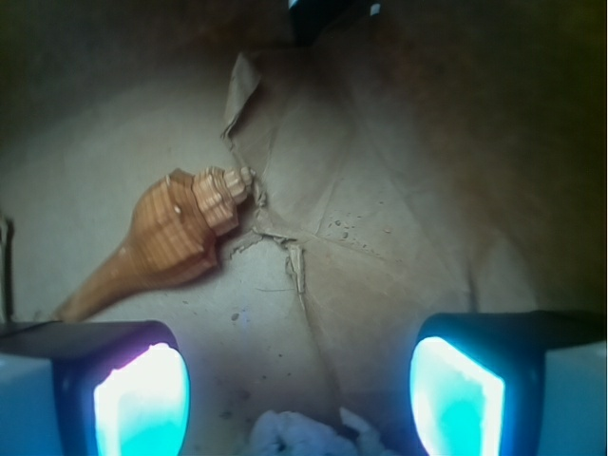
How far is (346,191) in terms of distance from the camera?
122mm

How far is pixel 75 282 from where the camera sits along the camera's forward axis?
0.369 feet

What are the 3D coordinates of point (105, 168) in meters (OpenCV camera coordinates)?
(-0.074, -0.026, 0.125)

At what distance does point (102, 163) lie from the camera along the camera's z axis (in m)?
0.125

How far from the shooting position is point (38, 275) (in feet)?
0.370

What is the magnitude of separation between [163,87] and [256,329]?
104 millimetres

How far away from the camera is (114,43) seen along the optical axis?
11.8 cm

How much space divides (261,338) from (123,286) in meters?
0.052

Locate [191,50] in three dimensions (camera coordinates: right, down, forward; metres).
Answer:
(-0.040, -0.074, 0.124)

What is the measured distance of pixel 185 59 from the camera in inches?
4.93

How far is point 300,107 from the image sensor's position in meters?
0.124

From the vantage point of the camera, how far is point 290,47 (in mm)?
123

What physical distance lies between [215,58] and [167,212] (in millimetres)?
72

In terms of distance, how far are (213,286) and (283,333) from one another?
0.031 metres

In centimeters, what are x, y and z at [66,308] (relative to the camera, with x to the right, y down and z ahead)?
(-8.1, 2.8, 10.9)

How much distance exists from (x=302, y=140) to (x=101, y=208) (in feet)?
0.276

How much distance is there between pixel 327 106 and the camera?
0.124 meters

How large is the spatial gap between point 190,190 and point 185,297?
4.0 centimetres
